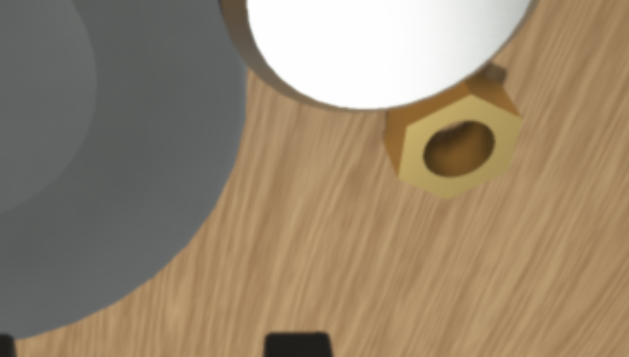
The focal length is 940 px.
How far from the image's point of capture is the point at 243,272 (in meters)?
0.372

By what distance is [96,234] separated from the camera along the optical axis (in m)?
0.327

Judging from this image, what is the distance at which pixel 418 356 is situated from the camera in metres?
0.426

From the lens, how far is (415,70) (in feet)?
0.519

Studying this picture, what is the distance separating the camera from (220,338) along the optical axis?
1.297 feet

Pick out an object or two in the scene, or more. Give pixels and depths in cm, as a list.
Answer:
- nut (460, 151): 34.1 cm
